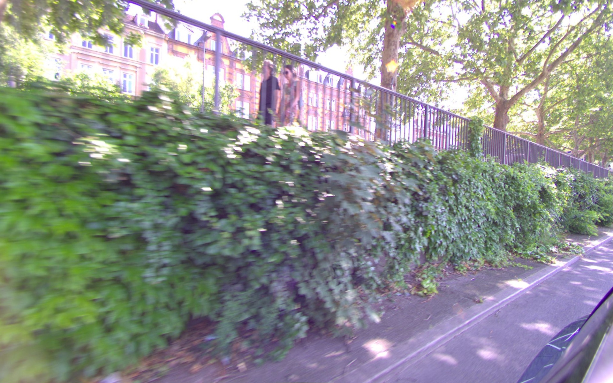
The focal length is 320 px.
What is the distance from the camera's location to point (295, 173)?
296cm

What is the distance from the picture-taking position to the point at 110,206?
81.6 inches

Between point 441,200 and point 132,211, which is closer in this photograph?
point 132,211

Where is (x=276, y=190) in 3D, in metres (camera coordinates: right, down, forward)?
(-0.22, 0.02, 2.71)

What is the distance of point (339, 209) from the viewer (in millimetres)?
2817

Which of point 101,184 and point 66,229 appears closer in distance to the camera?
point 66,229

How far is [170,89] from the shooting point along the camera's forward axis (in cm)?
256

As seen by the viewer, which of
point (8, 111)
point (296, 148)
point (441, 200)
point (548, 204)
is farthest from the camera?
point (548, 204)

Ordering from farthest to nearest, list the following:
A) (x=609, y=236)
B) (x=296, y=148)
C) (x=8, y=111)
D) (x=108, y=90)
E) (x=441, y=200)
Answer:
1. (x=609, y=236)
2. (x=441, y=200)
3. (x=296, y=148)
4. (x=108, y=90)
5. (x=8, y=111)

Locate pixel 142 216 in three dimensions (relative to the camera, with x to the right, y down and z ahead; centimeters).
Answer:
(-103, 18, 204)

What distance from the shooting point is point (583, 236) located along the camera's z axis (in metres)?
10.3

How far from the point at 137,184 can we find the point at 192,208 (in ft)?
1.34

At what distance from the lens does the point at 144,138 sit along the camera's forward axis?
96.0 inches

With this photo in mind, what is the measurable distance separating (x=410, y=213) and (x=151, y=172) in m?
3.10

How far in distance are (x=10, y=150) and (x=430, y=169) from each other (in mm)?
4306

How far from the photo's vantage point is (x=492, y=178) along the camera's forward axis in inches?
263

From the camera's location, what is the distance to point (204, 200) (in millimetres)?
2474

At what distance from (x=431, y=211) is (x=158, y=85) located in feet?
13.0

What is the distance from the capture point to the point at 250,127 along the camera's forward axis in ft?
10.2

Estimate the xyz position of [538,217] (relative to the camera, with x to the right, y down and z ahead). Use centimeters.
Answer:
(549, 66, 735)

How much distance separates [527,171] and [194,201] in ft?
28.0

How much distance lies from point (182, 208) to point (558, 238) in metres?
10.3

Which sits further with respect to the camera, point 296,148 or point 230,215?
point 296,148
